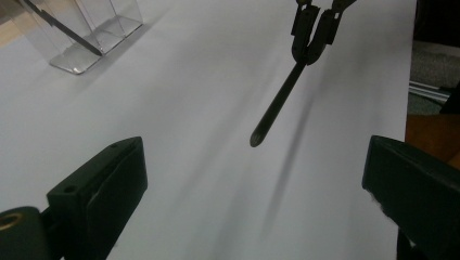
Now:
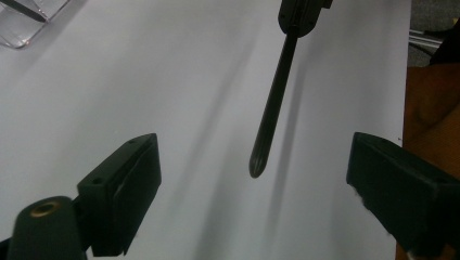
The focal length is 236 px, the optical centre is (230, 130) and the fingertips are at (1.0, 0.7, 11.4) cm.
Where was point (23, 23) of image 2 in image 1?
[84, 56]
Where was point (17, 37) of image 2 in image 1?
[79, 66]
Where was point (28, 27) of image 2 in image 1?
[88, 59]
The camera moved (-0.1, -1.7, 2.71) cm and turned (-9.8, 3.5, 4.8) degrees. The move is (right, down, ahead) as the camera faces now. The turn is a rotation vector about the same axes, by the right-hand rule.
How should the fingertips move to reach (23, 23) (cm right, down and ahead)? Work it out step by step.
Match in image 1: (84, 56)
Lens distortion: small
Corrected for the turn = (84, 56) rotated by (9.8, -3.5, -4.8) degrees = (44, 19)
Parallax in x = 44 − 23 = 21 px
Pixels from centre = 44 − 230 = -186 px
Depth = (focal length × move right − pixels from centre × move ahead) / parallax = (236 × (-0.1) − (-186) × 2.71) / 21 = (-23.6 − (-504.06)) / 21 = 480.46 / 21 = 22.9 cm
Right of the camera ≈ -20.3 cm
Down from the camera ≈ -10.5 cm
From the fingertips = (right, down, depth) − fingertips = (-20.3, -10.5, 22.9) − (1.0, 0.7, 11.4) = (-21.3, -11.2, 11.5) cm
If I closed now, would that point be between the fingertips? no
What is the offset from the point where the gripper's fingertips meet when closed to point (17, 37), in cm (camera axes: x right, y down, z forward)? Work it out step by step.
Match in image 1: (79, 66)
Lens distortion: small
Corrected for the turn = (79, 66) rotated by (9.8, -3.5, -4.8) degrees = (40, 31)
Parallax in x = 40 − 17 = 23 px
Pixels from centre = 40 − 230 = -190 px
Depth = (focal length × move right − pixels from centre × move ahead) / parallax = (236 × (-0.1) − (-190) × 2.71) / 23 = (-23.6 − (-514.9)) / 23 = 491.3 / 23 = 21.4 cm
Right of the camera = (x − centre x) × depth / focal length = (17 − 230) × 21.4 / 236 = -19.3 cm
Down from the camera = (y − centre y) × depth / focal length = (37 − 130) × 21.4 / 236 = -8.4 cm
From the fingertips = (right, down, depth) − fingertips = (-19.3, -8.4, 21.4) − (1.0, 0.7, 11.4) = (-20.3, -9.1, 10.0) cm
If I closed now, would that point be between the fingertips? no
